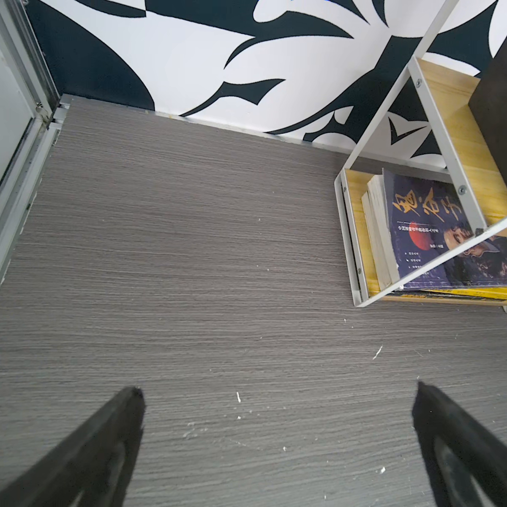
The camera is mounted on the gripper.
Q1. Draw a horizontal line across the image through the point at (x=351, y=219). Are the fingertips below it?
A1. yes

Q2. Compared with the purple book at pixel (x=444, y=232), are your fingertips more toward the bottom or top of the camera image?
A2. bottom

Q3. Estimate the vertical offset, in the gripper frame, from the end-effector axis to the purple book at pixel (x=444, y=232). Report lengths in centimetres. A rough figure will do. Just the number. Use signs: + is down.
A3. 7

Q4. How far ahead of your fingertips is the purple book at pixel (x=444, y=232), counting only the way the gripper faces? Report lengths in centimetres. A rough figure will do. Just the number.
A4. 28

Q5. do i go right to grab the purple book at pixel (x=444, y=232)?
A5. yes

